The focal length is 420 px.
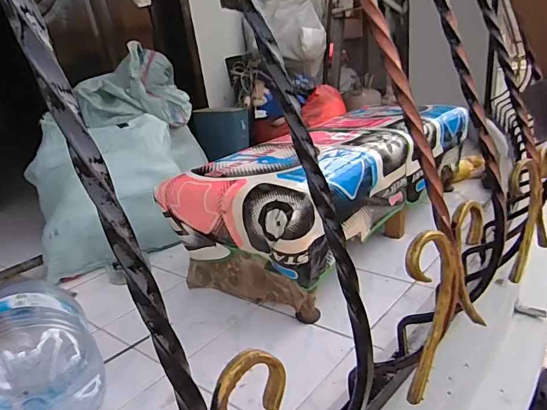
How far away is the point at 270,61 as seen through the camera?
0.934ft

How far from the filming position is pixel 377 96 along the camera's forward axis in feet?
9.105

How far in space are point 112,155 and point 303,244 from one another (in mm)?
865

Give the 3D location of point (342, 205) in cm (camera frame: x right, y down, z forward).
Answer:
(16.5, 0.3, 100.8)

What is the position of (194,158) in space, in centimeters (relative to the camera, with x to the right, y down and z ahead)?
(-34.9, -19.9, 191.6)

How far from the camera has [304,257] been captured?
912 millimetres

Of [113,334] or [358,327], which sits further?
[113,334]

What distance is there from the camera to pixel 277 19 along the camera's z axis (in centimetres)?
262.6

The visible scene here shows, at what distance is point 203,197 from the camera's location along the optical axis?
1024 millimetres

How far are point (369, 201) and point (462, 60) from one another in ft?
2.330

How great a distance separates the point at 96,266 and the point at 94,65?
1.100m

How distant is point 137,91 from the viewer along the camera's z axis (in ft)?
5.778

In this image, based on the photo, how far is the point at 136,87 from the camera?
5.870 feet

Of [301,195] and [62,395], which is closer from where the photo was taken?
[62,395]

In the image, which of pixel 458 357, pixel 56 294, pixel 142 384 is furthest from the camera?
pixel 56 294

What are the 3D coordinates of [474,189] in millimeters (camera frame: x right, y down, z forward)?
(829, -60, 1744)

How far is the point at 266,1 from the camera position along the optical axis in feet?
8.570

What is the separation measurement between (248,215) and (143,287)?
0.708 m

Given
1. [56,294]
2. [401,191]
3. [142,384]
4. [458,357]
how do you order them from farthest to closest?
[401,191], [56,294], [142,384], [458,357]

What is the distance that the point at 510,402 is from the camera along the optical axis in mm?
753

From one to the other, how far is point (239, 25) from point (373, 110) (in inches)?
49.91

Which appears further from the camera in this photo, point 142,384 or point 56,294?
point 56,294

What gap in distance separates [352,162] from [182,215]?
45.8cm
